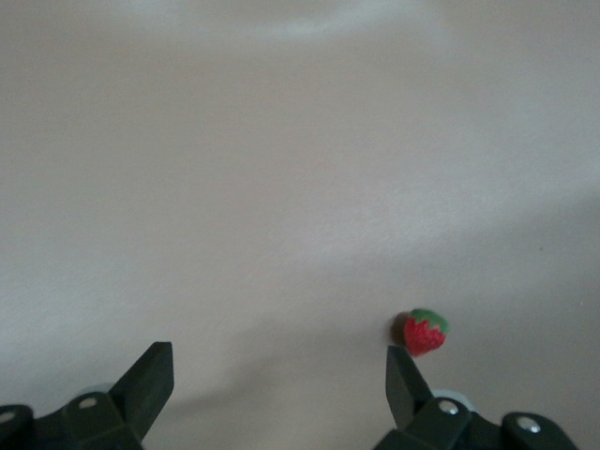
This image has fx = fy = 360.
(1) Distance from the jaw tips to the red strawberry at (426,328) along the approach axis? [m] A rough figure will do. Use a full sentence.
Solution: Moving straight along its axis, the tool tip reaches the level of the red strawberry at (426,328) after 0.09 meters.
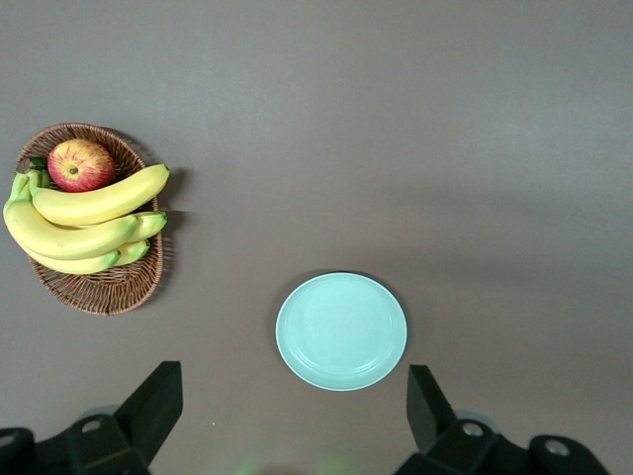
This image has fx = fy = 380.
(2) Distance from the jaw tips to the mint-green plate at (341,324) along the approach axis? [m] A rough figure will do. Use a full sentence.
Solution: Moving straight along its axis, the tool tip reaches the level of the mint-green plate at (341,324) after 0.43 meters.
